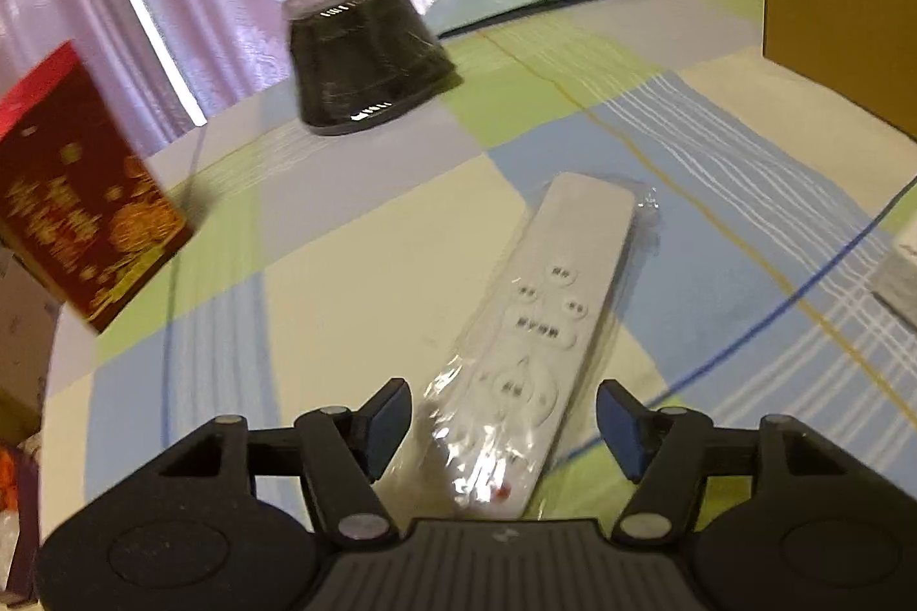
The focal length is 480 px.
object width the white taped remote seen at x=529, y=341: 42 mm.
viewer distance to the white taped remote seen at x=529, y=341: 171 mm.
